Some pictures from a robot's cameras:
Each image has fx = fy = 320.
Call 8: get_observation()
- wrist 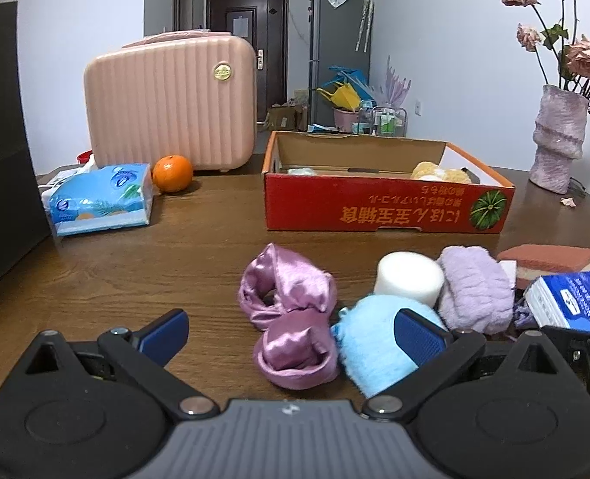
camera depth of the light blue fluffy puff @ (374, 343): 19 cm.
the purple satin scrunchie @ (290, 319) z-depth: 19 cm.
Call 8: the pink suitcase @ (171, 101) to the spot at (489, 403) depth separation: 41 cm.
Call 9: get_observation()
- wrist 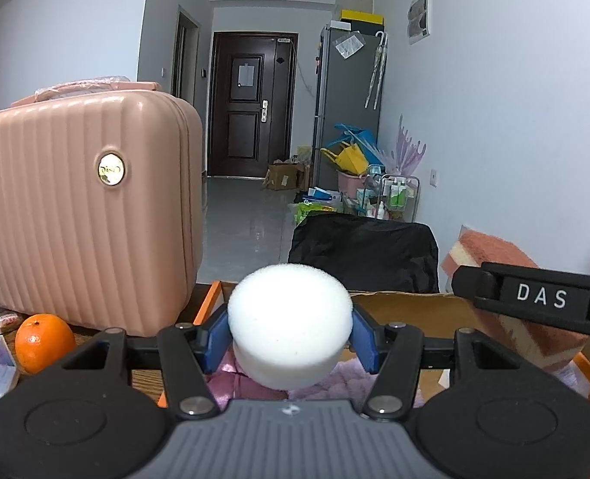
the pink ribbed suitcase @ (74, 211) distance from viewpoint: 23 cm.
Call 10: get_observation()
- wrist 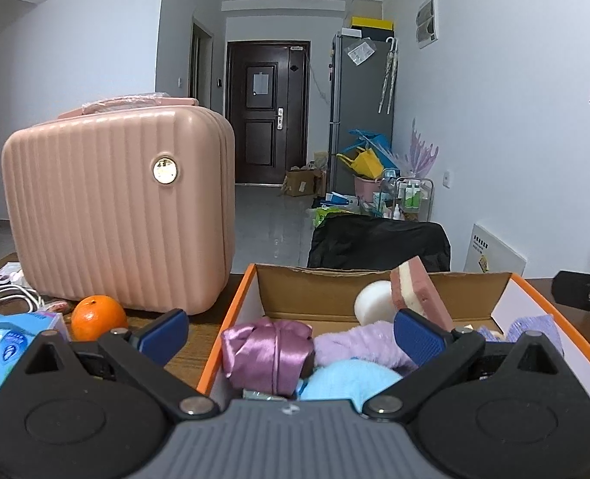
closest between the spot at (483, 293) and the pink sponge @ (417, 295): The pink sponge @ (417, 295).
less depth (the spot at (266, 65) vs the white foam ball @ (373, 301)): The white foam ball @ (373, 301).
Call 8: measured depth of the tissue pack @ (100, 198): 34 cm.
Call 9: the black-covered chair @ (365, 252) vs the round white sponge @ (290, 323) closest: The round white sponge.
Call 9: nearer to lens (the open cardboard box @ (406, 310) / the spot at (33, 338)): The spot at (33, 338).
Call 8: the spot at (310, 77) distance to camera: 284 cm.
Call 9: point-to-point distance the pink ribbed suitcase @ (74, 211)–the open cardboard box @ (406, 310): 32 cm.
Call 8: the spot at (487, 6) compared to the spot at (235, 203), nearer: The spot at (235, 203).
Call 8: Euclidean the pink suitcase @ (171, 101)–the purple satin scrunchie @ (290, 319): 43 cm.
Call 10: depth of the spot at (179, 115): 27 cm.
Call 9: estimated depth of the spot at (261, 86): 408 cm.
